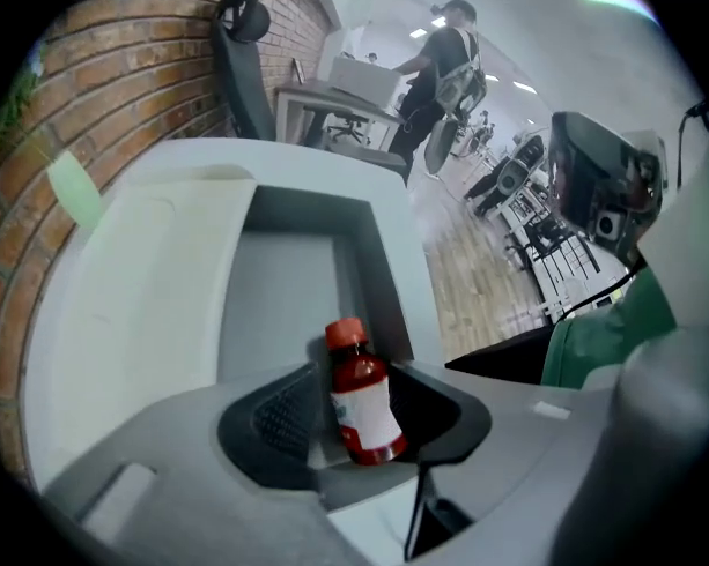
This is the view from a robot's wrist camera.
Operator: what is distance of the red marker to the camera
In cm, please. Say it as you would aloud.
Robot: not in this picture
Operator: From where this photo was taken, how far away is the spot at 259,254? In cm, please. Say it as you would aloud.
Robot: sixteen centimetres
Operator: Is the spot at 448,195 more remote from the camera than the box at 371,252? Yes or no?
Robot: yes
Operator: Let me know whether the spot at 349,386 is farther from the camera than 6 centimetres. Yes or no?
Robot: yes
